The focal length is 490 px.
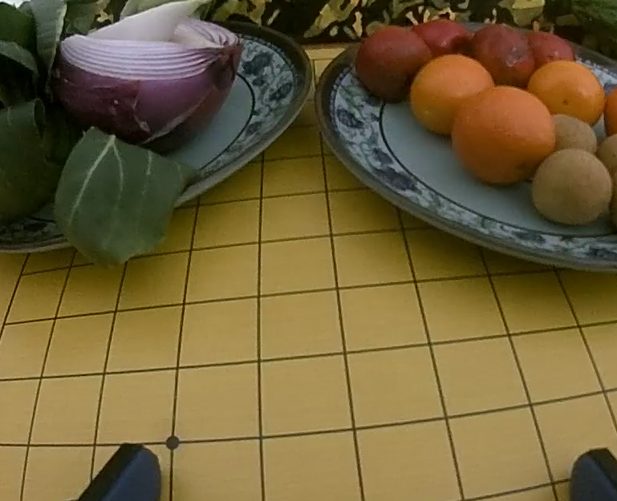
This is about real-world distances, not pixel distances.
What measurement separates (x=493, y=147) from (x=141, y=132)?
114 millimetres

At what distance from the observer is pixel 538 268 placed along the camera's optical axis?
14.6 cm

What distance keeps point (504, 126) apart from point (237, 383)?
11.1 cm

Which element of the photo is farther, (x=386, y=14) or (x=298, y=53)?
(x=386, y=14)

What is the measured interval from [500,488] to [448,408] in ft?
0.08

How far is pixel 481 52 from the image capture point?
186 mm

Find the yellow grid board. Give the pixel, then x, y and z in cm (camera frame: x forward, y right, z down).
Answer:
[354, 406], at (12.0, 1.1, 4.0)

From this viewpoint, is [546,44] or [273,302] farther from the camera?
[546,44]

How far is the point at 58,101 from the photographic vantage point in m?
0.14

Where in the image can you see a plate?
(265, 102)

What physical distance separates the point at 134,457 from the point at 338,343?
6.3 cm

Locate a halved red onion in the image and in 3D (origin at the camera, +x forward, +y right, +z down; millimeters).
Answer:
[145, 86], at (146, -53, -53)

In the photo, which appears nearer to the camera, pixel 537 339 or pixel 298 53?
pixel 537 339

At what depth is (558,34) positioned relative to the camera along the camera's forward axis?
10.32 inches

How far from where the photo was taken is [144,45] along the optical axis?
16.4cm

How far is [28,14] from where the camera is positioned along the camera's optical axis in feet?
0.44

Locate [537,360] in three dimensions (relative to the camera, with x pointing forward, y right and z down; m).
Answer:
(0.124, 0.063, 0.030)

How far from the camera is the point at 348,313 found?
0.14 meters

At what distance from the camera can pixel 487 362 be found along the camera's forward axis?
0.410 ft

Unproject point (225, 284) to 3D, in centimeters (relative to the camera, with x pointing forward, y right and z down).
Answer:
(15.2, -2.6, 1.0)
